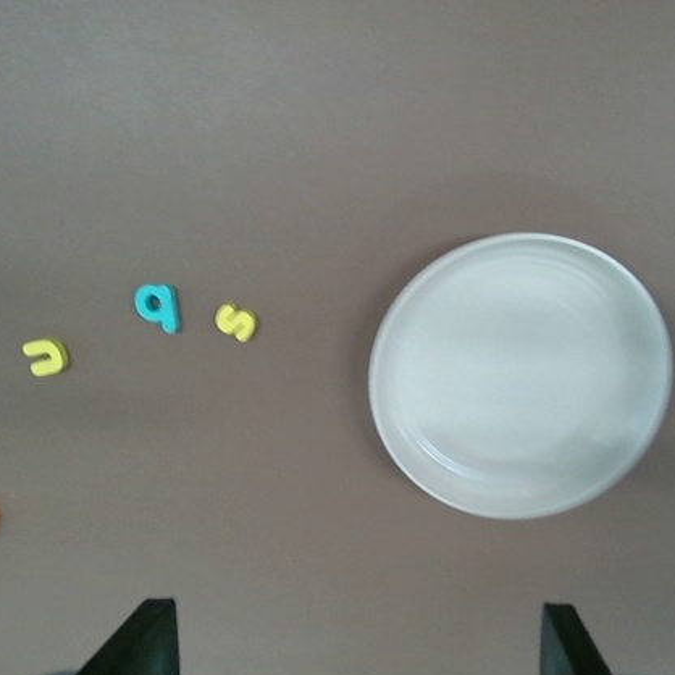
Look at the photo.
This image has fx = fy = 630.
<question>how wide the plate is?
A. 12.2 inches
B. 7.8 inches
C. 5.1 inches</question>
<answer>B</answer>
